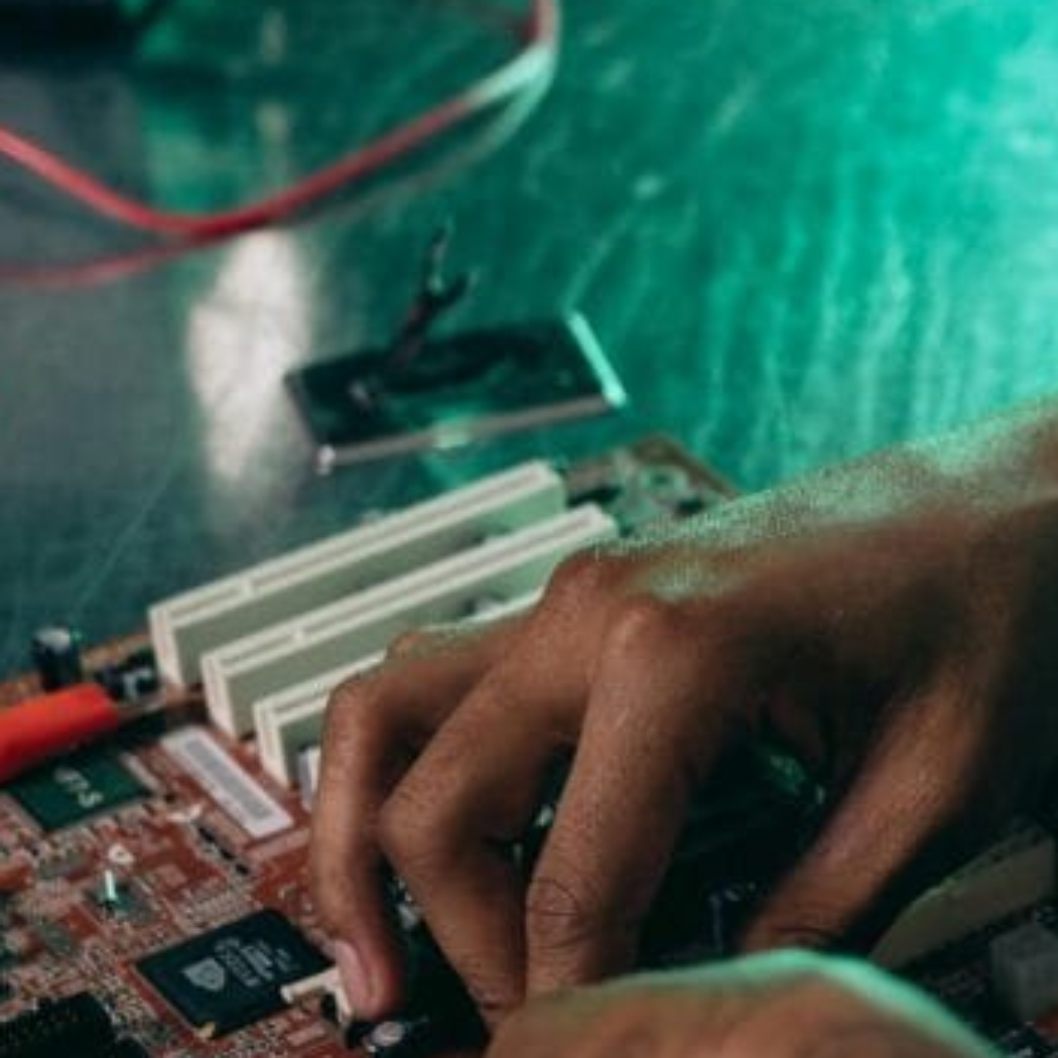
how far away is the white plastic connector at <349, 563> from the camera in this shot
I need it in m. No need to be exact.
0.92 m
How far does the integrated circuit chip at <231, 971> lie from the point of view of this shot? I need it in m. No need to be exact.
0.84 m
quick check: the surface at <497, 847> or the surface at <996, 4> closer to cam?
the surface at <497, 847>
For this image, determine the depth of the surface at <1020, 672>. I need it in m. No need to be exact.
0.85 m
